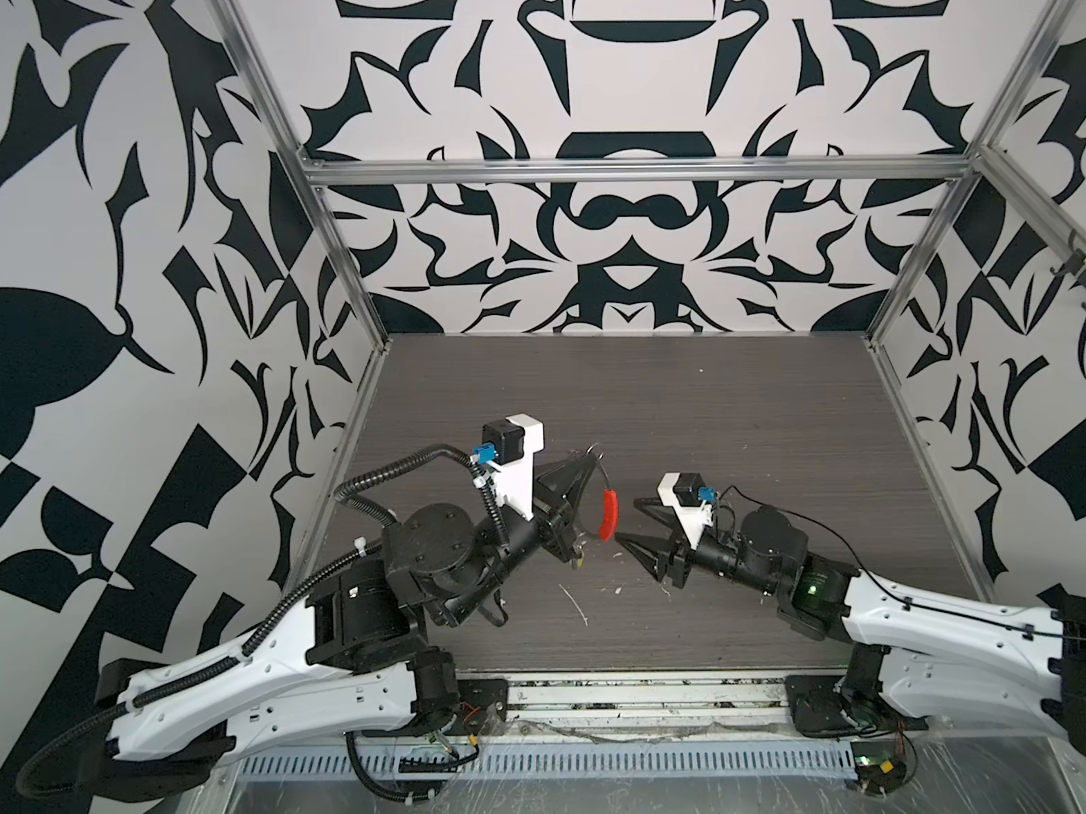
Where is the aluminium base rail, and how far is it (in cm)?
(543, 702), 76.3 cm
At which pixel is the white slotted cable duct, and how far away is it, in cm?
(672, 756), 71.9 cm
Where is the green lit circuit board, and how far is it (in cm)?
(880, 767), 71.0 cm
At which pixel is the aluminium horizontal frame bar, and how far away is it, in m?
(686, 168), 0.932 m
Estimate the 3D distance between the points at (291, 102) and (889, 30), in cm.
96.2
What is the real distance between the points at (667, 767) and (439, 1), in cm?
112.4
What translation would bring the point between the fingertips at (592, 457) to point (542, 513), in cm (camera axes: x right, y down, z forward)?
-4.3, 4.0, -9.0
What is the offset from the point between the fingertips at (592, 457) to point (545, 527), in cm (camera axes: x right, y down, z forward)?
-4.0, 5.3, -8.5
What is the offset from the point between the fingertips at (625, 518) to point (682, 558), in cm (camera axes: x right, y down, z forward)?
6.4, 2.5, -8.9
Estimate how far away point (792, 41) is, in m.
0.807
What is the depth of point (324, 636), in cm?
42.2
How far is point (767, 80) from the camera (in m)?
0.852
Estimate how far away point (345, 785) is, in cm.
69.3
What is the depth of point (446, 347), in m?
1.268
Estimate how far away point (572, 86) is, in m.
0.867
